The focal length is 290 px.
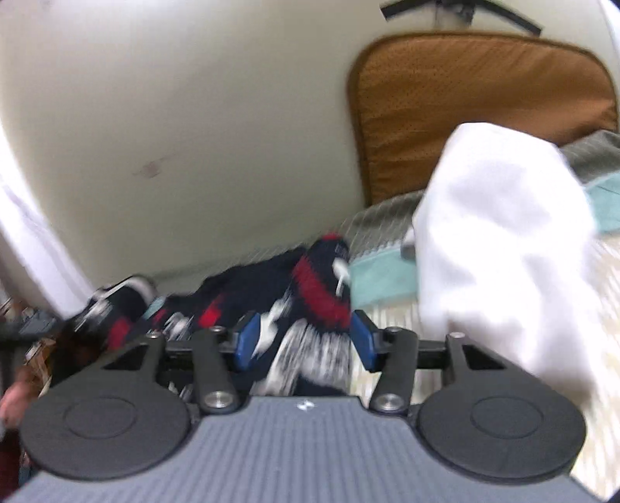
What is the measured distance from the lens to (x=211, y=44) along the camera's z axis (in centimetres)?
29.6

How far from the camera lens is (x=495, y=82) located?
0.251 meters

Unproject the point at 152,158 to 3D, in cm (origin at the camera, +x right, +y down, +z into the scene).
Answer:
(-24.3, -14.6, 40.2)

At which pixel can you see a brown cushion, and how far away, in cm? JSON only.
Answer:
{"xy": [465, 108], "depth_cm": 27.7}

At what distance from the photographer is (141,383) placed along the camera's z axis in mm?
57

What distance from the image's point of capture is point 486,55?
237mm

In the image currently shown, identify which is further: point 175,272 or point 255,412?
point 175,272

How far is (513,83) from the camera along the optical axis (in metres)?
0.243

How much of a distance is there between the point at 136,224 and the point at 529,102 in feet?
2.176

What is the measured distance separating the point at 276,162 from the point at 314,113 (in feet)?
0.279

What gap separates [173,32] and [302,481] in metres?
0.459

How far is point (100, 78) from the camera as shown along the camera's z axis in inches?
12.88

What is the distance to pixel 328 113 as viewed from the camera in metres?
0.332

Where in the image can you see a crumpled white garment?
(504,240)

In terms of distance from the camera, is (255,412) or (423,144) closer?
(255,412)

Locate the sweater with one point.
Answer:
(321,294)

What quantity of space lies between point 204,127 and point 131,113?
0.457ft

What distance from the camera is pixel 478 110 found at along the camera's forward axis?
0.900 feet

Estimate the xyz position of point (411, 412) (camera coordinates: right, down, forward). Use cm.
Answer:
(2.4, 3.6, 5.4)
